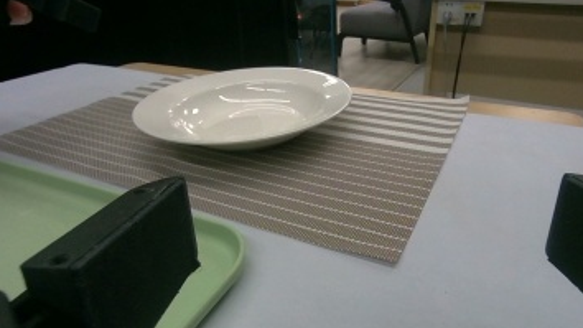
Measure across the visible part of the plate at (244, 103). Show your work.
Actual span: about 20.2 cm
Edge pixels: (134, 107), (345, 107)
Span in pixels = 345 - 134 = 211 px
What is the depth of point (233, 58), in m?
1.404
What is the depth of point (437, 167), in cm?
30.8
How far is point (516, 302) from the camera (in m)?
0.189
